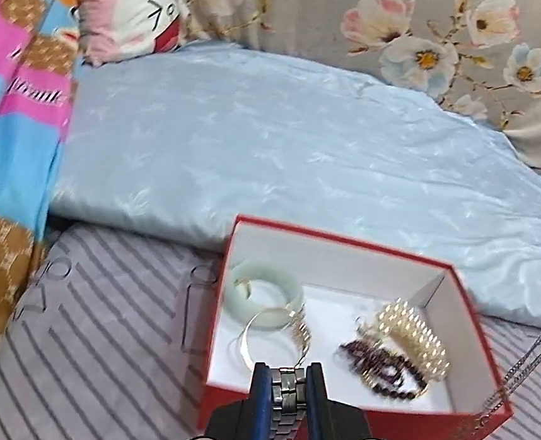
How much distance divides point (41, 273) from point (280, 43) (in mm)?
920

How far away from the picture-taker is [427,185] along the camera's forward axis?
60.9cm

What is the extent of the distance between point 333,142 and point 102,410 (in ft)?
1.75

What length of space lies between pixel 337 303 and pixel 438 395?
0.14 meters

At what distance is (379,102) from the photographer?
956 mm

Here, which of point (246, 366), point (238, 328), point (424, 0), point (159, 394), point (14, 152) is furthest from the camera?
point (424, 0)

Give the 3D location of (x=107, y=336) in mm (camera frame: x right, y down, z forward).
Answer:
(-131, 89, 279)

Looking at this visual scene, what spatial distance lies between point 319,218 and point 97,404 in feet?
0.98

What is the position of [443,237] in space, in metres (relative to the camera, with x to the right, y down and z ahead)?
(0.227, 0.018, 0.475)

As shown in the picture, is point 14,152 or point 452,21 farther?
point 452,21

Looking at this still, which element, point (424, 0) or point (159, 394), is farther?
point (424, 0)

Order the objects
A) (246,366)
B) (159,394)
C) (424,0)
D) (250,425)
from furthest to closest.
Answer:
(424,0) > (246,366) > (159,394) > (250,425)

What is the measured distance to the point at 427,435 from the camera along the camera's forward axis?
0.757 ft

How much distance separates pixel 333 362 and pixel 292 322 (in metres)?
0.05

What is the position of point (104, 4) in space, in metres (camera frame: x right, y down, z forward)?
(-0.344, -0.459, 0.666)

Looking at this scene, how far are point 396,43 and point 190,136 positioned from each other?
75.0 centimetres

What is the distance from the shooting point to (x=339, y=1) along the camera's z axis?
0.91 m

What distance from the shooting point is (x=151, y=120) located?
1.751ft

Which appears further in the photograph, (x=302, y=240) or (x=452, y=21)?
(x=452, y=21)

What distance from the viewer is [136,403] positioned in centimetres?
23.9

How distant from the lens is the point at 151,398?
9.68 inches

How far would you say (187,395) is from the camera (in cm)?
25.6

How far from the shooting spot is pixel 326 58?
1.04 m
